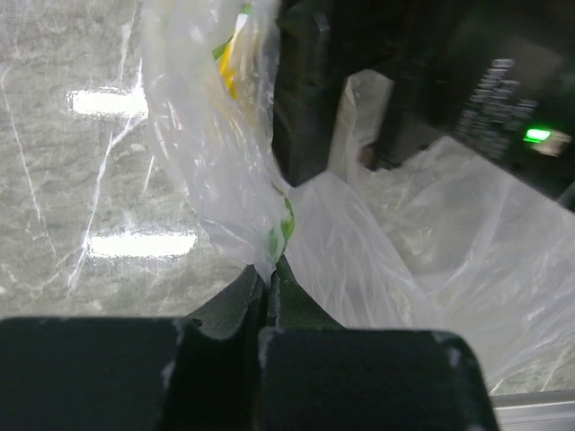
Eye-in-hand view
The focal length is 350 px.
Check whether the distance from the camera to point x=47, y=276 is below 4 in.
Nope
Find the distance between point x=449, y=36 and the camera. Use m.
The depth is 0.103 m.
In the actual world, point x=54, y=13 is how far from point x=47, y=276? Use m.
Roughly 0.173 m in a straight line.
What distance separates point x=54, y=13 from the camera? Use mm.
217 mm from the camera.
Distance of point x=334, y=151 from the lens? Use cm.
Point x=334, y=151 sits about 25.4 cm away.
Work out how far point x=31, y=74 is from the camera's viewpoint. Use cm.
Point x=31, y=74 sits about 22.2 cm away.
